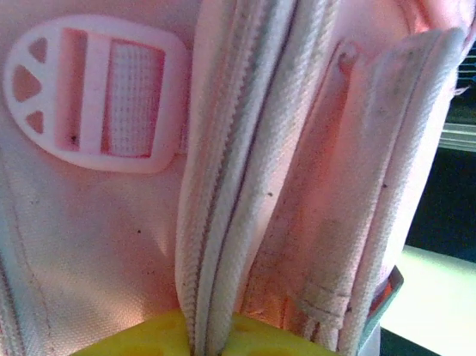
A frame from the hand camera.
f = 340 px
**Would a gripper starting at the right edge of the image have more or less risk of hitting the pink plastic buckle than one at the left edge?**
less

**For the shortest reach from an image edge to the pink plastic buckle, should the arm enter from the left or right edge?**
left

